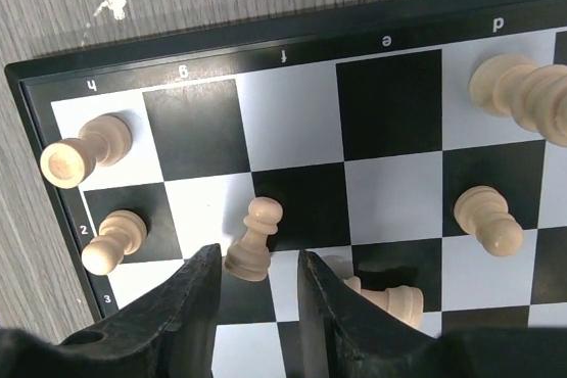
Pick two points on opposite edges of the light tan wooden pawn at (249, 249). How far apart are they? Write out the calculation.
Real span ≈ 2.8 cm
Edge pixels: (242, 279), (263, 197)
Apparent span = √((263 - 242)² + (279 - 197)²) = 85 px
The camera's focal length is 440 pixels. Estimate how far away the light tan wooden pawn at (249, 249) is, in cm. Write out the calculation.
Distance = focal length · real span / apparent span = 440 · 2.8 / 85 = 14.5 cm
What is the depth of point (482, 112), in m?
0.137
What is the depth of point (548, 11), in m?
0.124
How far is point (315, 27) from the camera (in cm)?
13.2
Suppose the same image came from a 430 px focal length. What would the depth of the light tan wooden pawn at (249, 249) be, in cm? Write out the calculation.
Distance = focal length · real span / apparent span = 430 · 2.8 / 85 = 14.2 cm
